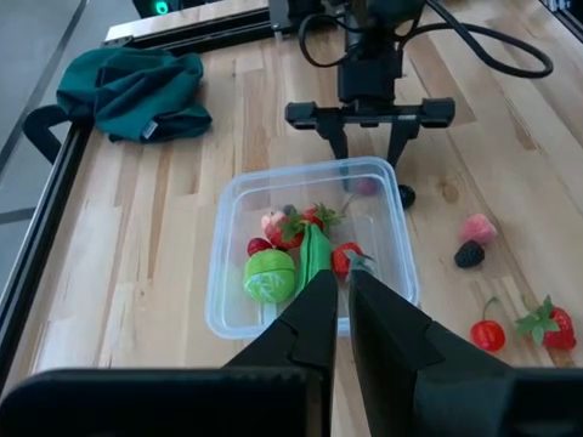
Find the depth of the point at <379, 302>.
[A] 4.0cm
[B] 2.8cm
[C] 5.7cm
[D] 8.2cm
D
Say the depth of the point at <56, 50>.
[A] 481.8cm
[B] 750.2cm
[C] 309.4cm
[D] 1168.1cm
C
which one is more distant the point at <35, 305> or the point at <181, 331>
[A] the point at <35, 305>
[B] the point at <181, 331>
A
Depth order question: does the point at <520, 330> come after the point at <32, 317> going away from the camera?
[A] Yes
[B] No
B
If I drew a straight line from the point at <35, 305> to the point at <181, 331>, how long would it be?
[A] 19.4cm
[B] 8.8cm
A
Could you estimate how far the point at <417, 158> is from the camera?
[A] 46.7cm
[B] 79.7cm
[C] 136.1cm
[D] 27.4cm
A
